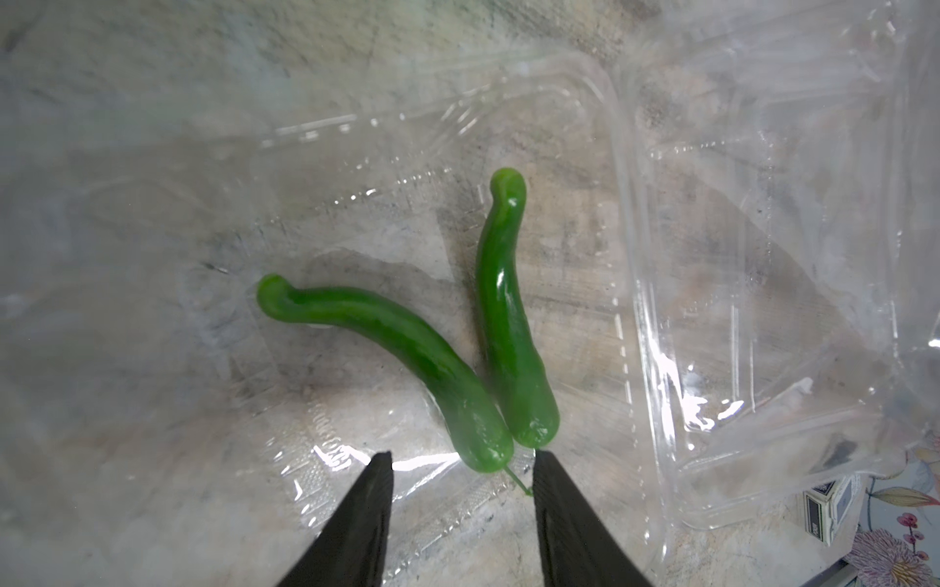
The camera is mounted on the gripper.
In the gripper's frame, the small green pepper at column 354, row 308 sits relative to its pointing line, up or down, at four centimetres up.
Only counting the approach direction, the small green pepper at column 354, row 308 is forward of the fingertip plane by three centimetres.
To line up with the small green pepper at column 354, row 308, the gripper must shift left.
